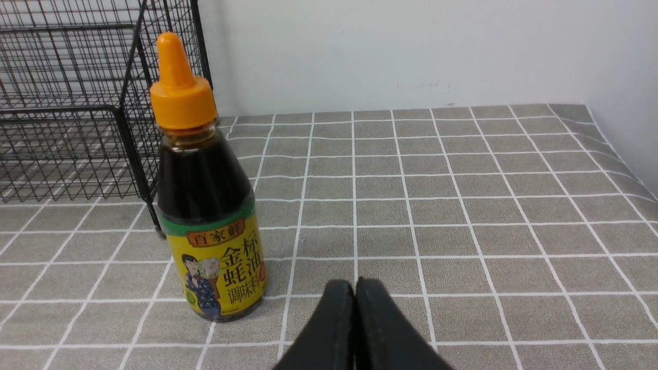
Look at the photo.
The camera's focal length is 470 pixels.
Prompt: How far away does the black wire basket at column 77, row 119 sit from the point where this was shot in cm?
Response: Roughly 56.2 centimeters

